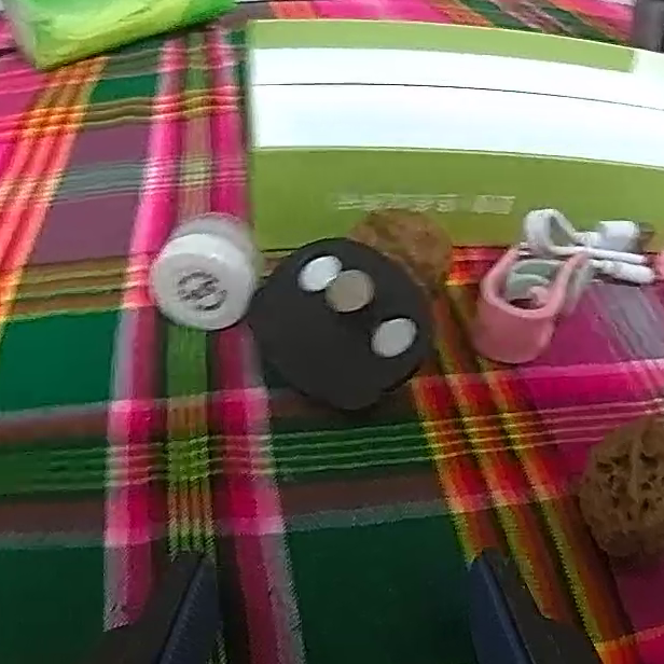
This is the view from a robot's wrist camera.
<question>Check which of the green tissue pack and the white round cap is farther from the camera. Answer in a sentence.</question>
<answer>Given the green tissue pack and the white round cap, the farther one from the lens is the green tissue pack.</answer>
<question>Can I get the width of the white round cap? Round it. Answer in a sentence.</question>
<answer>The estimated width of the white round cap is 3 cm.</answer>
